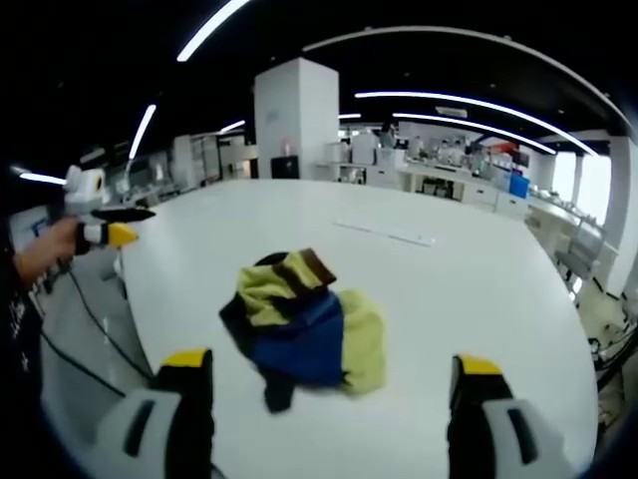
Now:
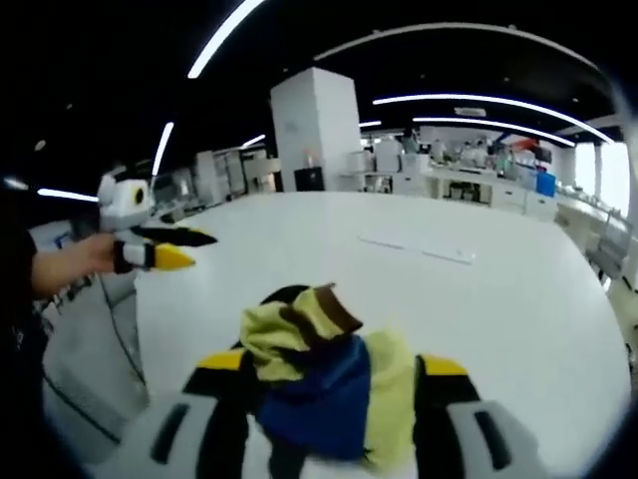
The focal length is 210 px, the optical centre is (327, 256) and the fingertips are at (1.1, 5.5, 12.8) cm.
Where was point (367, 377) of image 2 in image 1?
[340, 318]
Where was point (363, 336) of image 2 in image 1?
[336, 292]
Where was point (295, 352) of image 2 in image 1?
[284, 300]
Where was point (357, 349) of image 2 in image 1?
[332, 297]
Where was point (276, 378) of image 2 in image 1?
[267, 323]
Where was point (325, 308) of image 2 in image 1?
[309, 263]
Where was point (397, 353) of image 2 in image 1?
[362, 304]
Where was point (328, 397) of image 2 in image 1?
[310, 331]
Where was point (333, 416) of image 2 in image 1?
[315, 346]
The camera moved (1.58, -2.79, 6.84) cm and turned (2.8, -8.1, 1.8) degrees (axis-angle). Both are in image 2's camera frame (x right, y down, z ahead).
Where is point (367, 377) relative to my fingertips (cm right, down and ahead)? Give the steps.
Same point in image 1: (340, 318)
Lens distortion: too large to triangulate
Depth by eye ≈ 17.0 cm
Right of the camera ≈ 3.7 cm
Down from the camera ≈ 11.2 cm
Offset = (right, down, depth) - fingertips = (3.7, 11.2, 17.0) - (1.1, 5.5, 12.8) = (2.6, 5.7, 4.2) cm
If I closed now, would that point be between the fingertips? no
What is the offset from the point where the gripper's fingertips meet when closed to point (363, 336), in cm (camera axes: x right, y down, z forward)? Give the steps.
Same point in image 1: (336, 292)
Lens distortion: too large to triangulate
Depth by eye ≈ 25.1 cm
Right of the camera ≈ 4.5 cm
Down from the camera ≈ 10.2 cm
Offset = (right, down, depth) - fingertips = (4.5, 10.2, 25.1) - (1.1, 5.5, 12.8) = (3.4, 4.7, 12.3) cm
If I closed now, would that point be between the fingertips? no
